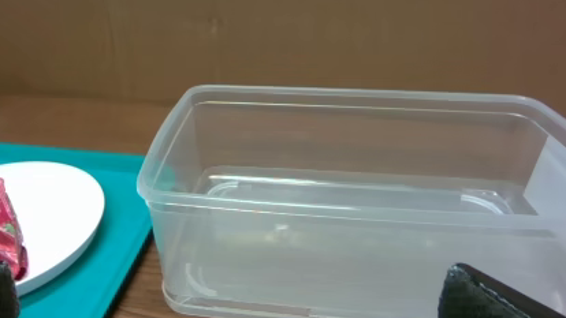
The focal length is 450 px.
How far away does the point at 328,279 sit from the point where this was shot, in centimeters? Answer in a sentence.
The distance between the lens and the point at 328,279 is 29.7 cm.
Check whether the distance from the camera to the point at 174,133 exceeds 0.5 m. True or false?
False
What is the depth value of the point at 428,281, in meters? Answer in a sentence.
The camera sees the point at 428,281 at a depth of 0.296 m.
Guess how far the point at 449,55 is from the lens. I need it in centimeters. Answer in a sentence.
From the lens, the point at 449,55 is about 57.7 cm away.
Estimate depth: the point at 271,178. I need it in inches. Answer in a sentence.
The point at 271,178 has a depth from the camera of 18.1 in.
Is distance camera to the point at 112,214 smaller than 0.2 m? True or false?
False
